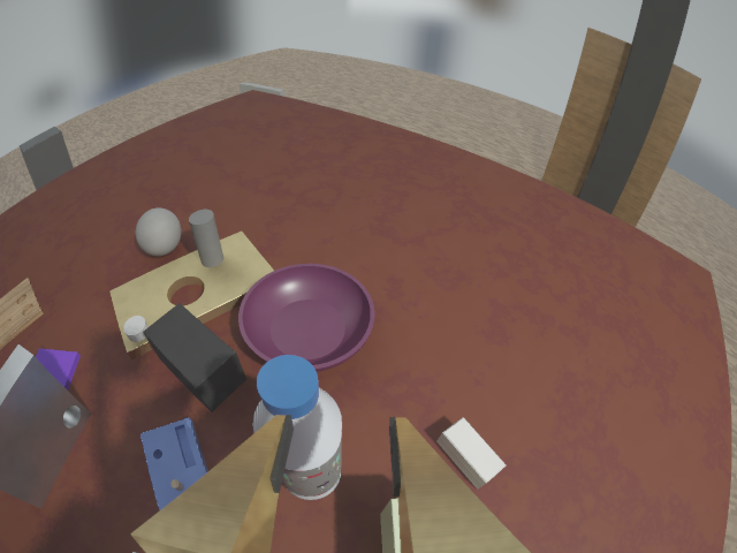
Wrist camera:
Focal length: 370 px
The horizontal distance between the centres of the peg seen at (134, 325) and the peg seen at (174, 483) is 18.4 cm.
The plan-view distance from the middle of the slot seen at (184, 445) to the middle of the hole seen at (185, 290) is 19.2 cm.
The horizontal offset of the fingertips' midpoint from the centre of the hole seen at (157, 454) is 16.9 cm.
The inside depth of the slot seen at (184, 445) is 0.7 cm.
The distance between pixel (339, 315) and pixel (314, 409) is 22.8 cm.
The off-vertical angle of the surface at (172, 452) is 90 deg.
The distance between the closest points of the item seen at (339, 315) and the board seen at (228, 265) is 1.5 cm.
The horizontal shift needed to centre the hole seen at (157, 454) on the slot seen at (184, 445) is 2.9 cm.
